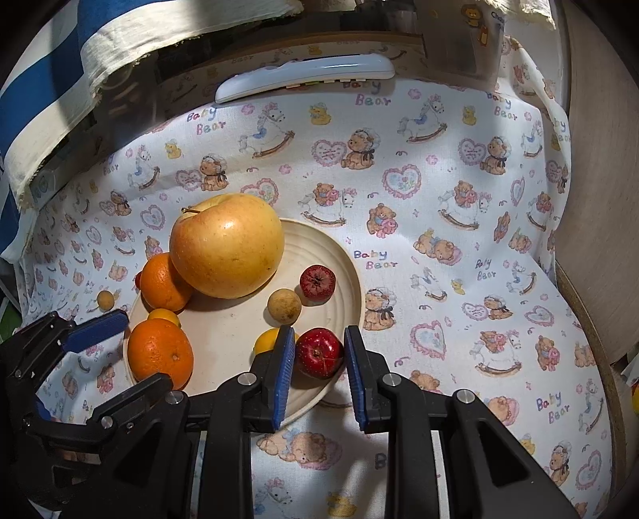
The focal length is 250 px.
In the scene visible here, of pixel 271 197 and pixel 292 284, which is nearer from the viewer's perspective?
pixel 292 284

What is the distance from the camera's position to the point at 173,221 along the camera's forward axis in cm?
22.7

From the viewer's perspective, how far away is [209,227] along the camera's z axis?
0.14 m

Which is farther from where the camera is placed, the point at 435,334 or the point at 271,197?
the point at 271,197

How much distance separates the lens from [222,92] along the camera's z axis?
14.2 centimetres

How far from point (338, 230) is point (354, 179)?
0.167ft

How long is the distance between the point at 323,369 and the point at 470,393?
0.07 metres

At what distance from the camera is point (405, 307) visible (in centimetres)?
17.1

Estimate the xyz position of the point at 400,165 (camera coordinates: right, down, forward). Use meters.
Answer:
(0.071, -0.090, 0.192)

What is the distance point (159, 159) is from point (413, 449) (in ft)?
0.85

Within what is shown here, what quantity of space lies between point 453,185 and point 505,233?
8.3 cm

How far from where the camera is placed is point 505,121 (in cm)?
14.2

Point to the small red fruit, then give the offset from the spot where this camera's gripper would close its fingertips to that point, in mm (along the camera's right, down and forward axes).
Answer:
(320,352), offset (-1, 5, -13)

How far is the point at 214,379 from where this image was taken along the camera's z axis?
14.3 cm

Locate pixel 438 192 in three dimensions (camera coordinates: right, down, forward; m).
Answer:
(0.106, -0.068, 0.193)

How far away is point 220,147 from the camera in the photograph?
6.86 inches

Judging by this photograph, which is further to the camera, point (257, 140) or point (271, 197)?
point (271, 197)

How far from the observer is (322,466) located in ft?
0.34
